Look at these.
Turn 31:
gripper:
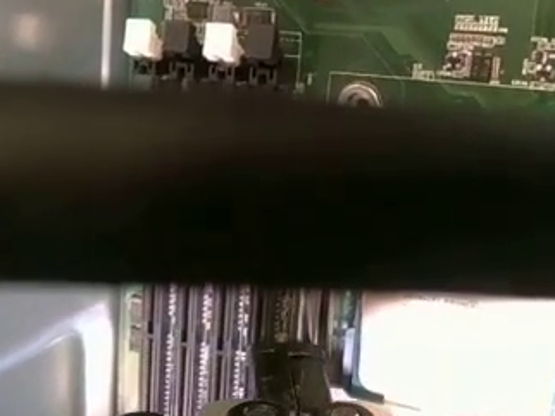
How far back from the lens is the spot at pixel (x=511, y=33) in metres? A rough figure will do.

0.15 metres.

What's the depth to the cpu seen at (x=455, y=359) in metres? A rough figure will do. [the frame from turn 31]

0.16 metres.

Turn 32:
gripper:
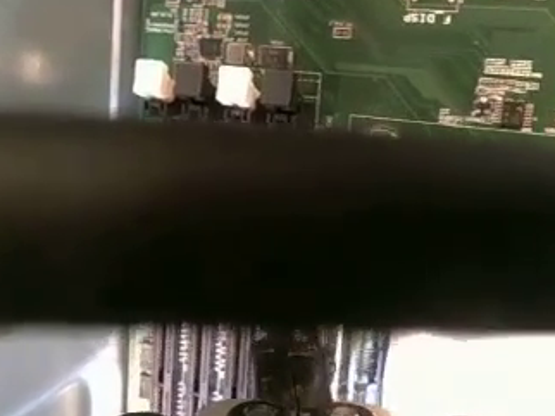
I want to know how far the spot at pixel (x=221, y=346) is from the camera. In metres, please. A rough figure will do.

0.17 metres.

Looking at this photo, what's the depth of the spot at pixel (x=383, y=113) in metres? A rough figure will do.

0.15 metres.

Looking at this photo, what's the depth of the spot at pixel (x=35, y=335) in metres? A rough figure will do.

0.15 metres.

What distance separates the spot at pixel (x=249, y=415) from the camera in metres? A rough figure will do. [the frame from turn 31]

0.12 metres.

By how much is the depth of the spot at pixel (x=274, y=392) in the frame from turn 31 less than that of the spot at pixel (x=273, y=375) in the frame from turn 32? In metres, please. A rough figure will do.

0.03 metres.

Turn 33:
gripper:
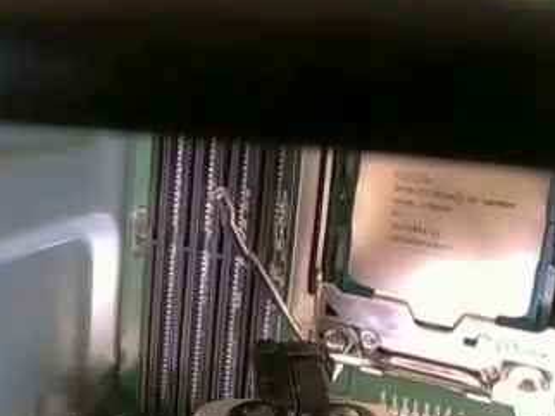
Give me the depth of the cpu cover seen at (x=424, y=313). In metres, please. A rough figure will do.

0.17 metres.

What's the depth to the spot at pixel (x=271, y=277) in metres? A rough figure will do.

0.19 metres.

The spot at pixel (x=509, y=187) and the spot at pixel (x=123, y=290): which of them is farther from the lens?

The spot at pixel (x=123, y=290).

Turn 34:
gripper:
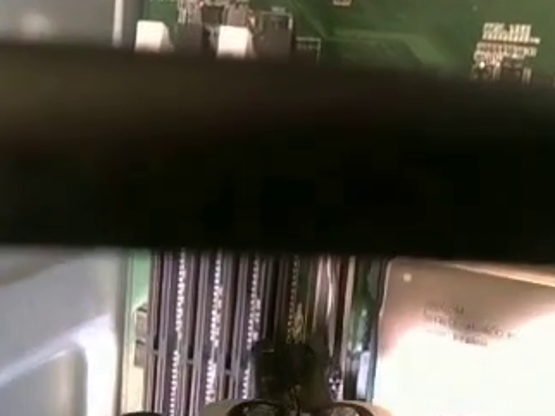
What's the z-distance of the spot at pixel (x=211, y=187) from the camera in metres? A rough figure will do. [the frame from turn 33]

0.19 metres.

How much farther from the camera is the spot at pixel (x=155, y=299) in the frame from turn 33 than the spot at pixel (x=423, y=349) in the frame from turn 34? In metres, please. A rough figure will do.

0.05 metres.

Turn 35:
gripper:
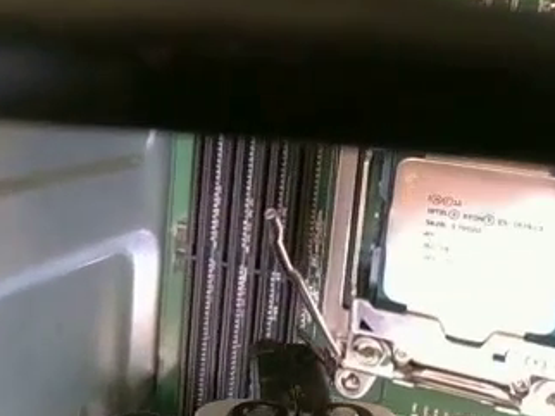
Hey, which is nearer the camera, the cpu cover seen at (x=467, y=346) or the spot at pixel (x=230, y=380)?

The cpu cover seen at (x=467, y=346).

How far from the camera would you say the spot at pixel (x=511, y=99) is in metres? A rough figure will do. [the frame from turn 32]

0.14 metres.

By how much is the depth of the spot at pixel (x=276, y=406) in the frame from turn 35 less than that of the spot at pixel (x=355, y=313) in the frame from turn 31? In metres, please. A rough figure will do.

0.04 metres.

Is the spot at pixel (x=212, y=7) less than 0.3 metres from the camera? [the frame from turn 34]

Yes.

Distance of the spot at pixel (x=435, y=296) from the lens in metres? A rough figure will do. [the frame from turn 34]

0.15 metres.

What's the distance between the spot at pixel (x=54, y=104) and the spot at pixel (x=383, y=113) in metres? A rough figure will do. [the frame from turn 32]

0.07 metres.

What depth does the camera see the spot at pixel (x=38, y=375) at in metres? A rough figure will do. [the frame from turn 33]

0.19 metres.

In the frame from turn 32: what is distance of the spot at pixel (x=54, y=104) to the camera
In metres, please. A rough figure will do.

0.15 metres.

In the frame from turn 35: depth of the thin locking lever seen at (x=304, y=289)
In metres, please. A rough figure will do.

0.20 metres.

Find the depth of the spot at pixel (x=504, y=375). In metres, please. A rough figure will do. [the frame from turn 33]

0.17 metres.

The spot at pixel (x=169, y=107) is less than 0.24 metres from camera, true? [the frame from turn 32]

Yes.

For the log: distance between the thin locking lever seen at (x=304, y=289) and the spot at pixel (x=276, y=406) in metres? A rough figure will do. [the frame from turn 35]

0.07 metres.

